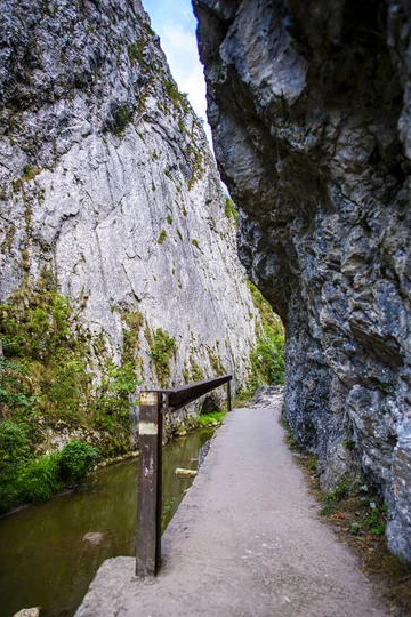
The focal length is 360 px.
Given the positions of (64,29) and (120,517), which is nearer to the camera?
(120,517)

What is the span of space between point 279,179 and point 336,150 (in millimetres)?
1988

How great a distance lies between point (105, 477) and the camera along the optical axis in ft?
35.9

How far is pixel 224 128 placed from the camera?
6.50 meters

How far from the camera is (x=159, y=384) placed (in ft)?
53.5

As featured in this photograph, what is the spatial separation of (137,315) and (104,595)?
14243 mm

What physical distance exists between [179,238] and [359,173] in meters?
20.0

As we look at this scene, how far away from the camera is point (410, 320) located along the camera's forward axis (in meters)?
3.35

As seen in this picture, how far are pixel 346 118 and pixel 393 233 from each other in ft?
4.57

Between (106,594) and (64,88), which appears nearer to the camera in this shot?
(106,594)

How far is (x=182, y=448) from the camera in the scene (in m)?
14.2

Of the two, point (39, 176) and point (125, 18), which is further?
point (125, 18)

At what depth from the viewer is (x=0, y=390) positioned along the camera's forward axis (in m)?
8.99

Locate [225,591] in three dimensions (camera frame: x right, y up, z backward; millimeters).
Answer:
(189, -2676, -3382)

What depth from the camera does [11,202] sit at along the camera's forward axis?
15140mm

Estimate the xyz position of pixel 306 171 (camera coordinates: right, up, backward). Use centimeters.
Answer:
(140, 189, -503)

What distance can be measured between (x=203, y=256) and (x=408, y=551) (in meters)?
23.6

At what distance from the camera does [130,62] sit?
23855 millimetres

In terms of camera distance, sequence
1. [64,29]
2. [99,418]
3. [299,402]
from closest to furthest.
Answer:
[299,402] < [99,418] < [64,29]

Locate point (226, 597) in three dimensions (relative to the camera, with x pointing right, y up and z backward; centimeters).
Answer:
(19, -266, -329)

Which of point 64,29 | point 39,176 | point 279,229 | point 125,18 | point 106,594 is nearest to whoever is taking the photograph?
point 106,594

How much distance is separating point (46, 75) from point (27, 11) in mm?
3836

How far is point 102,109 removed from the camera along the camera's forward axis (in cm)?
2044
